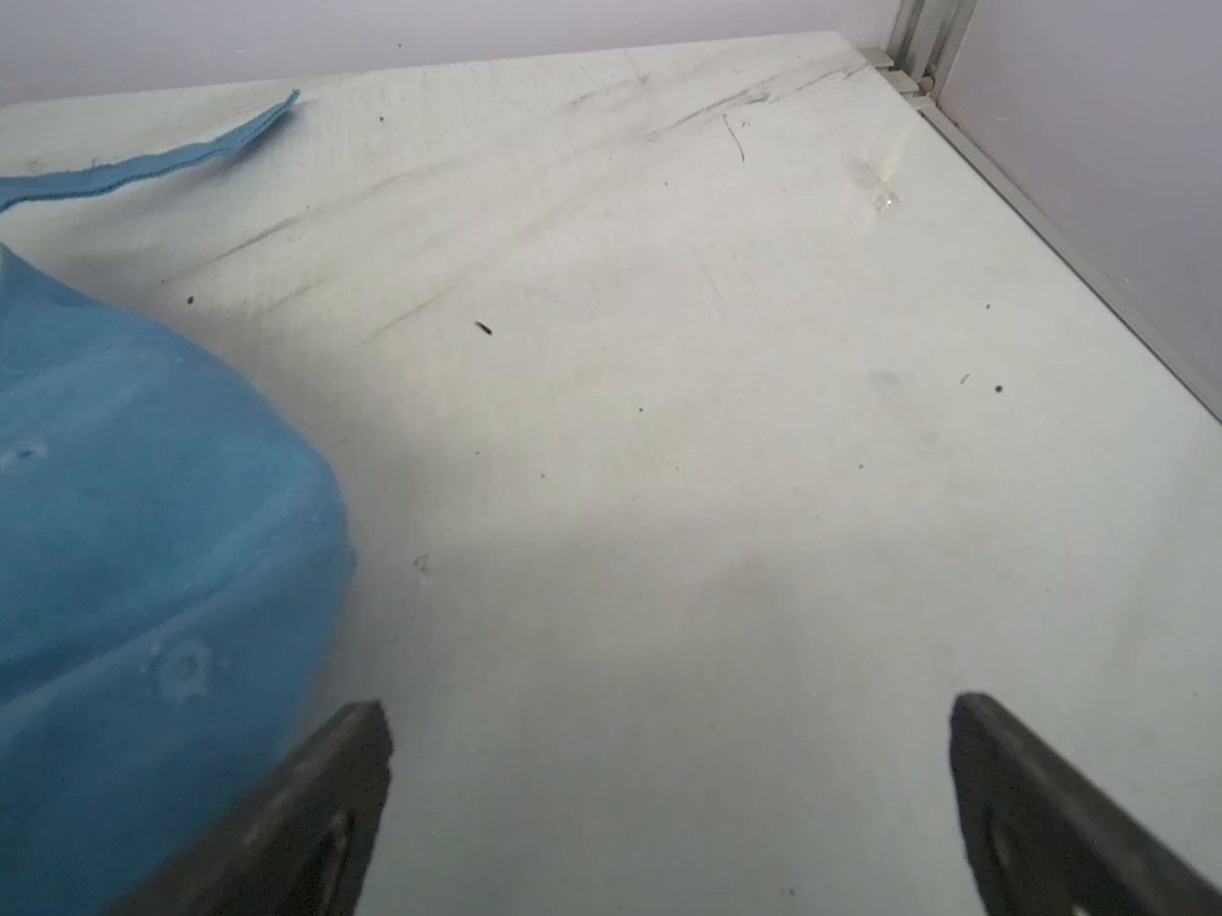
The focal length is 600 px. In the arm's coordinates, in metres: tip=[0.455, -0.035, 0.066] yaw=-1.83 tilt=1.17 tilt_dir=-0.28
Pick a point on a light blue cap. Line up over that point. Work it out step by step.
Light blue cap: pixel (51, 514)
Spot straight below the gripper: (654, 786)
Gap right in the image ≈ -0.112 m
Gap up in the image ≈ 0.029 m
Image right, in the arm's axes = (cos(yaw), sin(yaw)) = (cos(-1.83), sin(-1.83)) = (-0.256, -0.967)
Image up, in the arm's axes = (-sin(yaw), cos(yaw)) = (0.967, -0.256)
Move = gap right * image right + gap up * image up = -0.112 * (-0.256, -0.967) + 0.029 * (0.967, -0.256) = (0.057, 0.101) m
Goal = tip + move = (0.455, -0.035) + (0.057, 0.101) = (0.512, 0.066) m
Distance to move = sqrt(0.057^2 + 0.101^2) = 0.116 m
Lined up already (within 0.02 m)? 0.116 >= 0.02, so no
